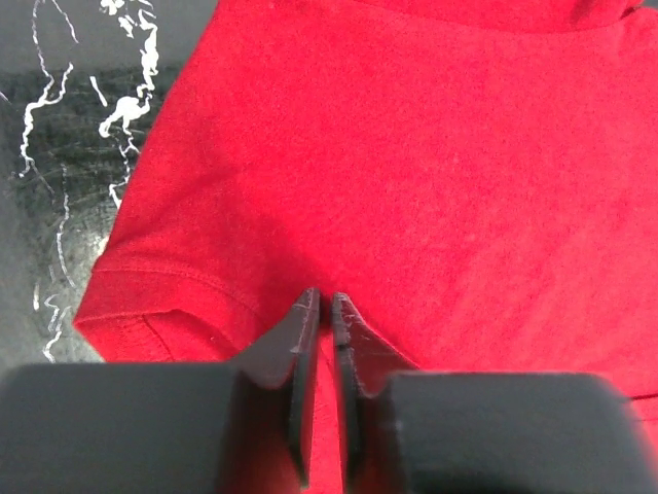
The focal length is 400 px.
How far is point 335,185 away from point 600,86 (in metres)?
0.171

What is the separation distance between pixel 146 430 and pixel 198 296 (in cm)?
16.0

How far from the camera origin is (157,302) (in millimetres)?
174

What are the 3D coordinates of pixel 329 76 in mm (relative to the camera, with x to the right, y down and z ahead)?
(0, -81, 185)

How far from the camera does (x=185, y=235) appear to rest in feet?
0.589

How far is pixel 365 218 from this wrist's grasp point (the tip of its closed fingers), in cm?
6.9

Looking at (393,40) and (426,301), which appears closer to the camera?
(393,40)

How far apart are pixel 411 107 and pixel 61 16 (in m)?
0.153

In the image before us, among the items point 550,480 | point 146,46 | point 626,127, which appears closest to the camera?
point 550,480

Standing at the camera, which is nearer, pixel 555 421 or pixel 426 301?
pixel 555 421

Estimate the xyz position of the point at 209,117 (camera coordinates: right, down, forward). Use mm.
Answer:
(-53, -58, 174)

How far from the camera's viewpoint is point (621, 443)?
31 mm

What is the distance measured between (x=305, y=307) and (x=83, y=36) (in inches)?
5.44

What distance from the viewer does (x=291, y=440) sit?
0.259 feet

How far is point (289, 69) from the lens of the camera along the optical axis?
179 mm

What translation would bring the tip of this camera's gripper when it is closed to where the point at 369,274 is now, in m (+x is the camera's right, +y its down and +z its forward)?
(0.022, -0.007, 0.062)

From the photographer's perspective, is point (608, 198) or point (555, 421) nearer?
point (555, 421)

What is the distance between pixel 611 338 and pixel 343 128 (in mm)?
239

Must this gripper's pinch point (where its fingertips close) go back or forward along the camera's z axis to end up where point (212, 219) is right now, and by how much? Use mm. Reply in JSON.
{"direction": "forward", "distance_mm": 34}

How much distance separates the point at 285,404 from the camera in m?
0.067

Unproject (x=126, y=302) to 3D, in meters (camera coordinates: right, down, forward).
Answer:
(-0.087, 0.022, 0.170)

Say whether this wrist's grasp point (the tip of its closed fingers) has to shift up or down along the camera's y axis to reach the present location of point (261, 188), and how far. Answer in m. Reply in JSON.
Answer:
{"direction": "up", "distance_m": 0.048}

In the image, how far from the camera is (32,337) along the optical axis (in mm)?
173

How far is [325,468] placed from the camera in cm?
22.3

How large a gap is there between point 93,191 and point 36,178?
0.068ft

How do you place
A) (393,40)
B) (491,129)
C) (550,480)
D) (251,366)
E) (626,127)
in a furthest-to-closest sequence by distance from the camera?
1. (626,127)
2. (491,129)
3. (393,40)
4. (251,366)
5. (550,480)

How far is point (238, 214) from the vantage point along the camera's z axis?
0.187 meters
